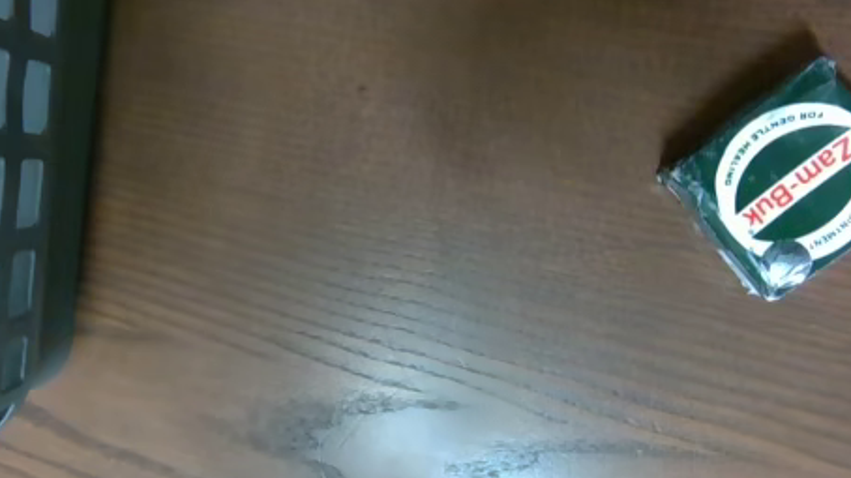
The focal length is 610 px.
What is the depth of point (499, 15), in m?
0.245
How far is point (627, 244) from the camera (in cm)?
25.2
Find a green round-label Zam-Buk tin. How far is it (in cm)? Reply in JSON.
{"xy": [801, 179], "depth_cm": 21.4}
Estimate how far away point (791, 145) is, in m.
0.213
